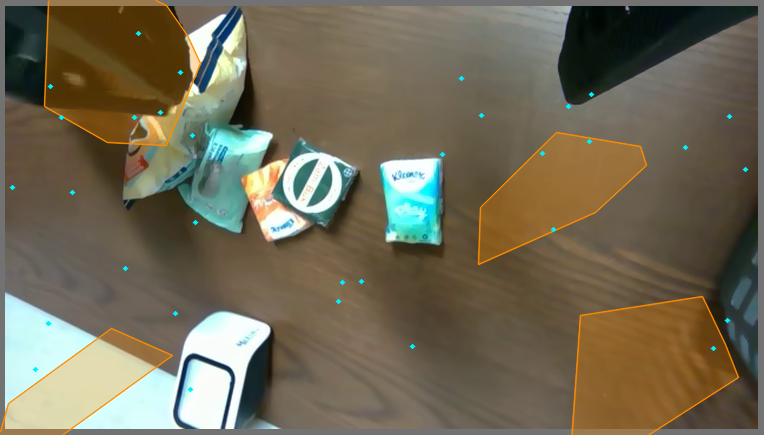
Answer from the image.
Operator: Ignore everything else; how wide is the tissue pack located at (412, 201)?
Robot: Somewhere near 50 mm.
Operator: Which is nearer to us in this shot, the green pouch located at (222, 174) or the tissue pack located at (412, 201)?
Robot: The tissue pack, I think.
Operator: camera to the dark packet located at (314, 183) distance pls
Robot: The camera is 357 mm from the dark packet located at (314, 183).
